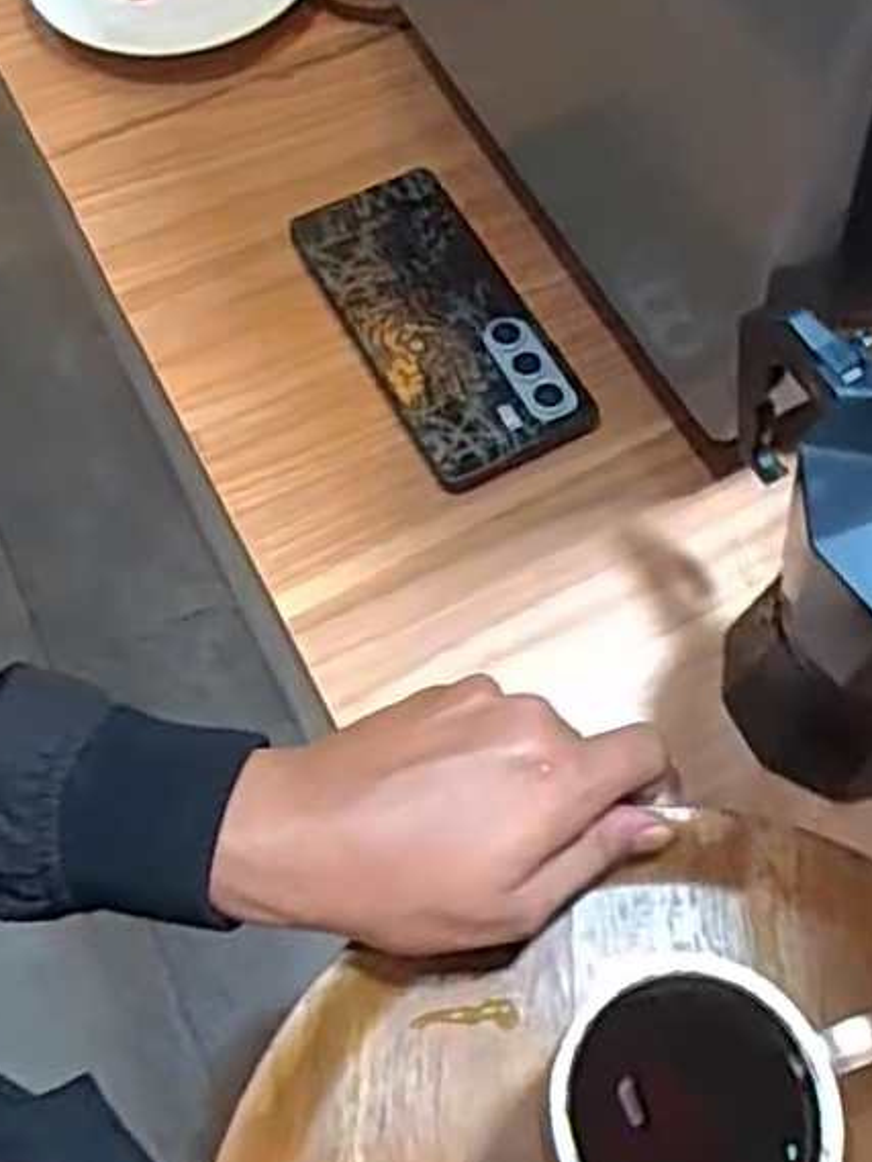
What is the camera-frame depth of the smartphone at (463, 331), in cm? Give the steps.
Edges: (362, 191), (529, 463)
Real size parallel to the image plane ≈ 14.6 cm
Apparent size = √((529 − 362)² + (463 − 191)²) = 319 px
Focal length ≈ 1210 px
Distance = focal length × real size / apparent size = 1210 × 14.6 / 319 = 55.4 cm
